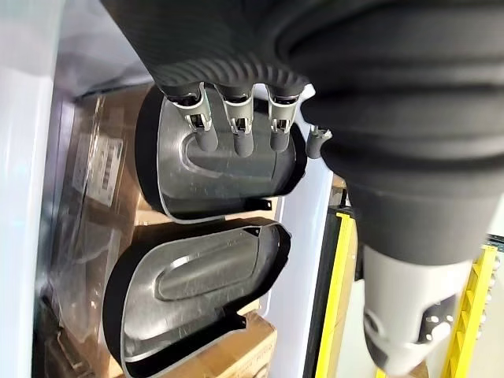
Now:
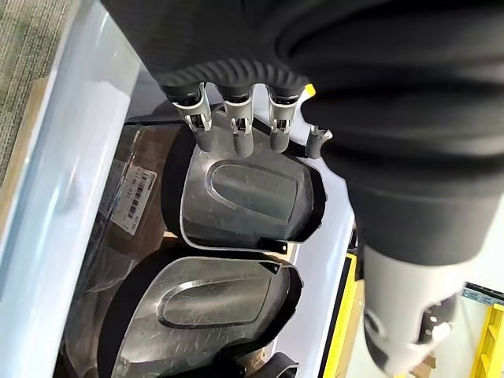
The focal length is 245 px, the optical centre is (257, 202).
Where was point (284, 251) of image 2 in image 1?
[269, 208]
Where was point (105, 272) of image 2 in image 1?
[89, 245]
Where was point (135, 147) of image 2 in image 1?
[98, 117]
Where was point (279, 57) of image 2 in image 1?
on the gripper
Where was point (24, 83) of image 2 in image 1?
out of view
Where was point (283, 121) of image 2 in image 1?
on the gripper
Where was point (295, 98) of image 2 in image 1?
on the gripper
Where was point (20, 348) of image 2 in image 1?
out of view
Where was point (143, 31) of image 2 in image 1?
on the gripper
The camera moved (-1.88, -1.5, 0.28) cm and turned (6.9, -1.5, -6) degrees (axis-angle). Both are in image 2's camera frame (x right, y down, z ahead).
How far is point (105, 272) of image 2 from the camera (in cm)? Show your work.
Match in image 1: (89, 245)
Lens distortion: small
With the camera's turn undone = (89, 245) rotated by (-6.9, 1.5, 6) degrees = (89, 257)
Disparity in x = 89 − 105 = -16 px
Pixels from centre = 89 − 257 = -168 px
Depth = (focal length × move right − pixels from centre × move ahead) / disparity = (245 × (-1.88) − (-168) × 0.28) / (-16) = (-460.6 − (-47.04)) / (-16) = -413.56 / (-16) = 25.8 cm
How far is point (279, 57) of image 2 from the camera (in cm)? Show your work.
Match in image 1: it moves with the camera, so can't triangulate
Depth by eye ≈ 6.5 cm
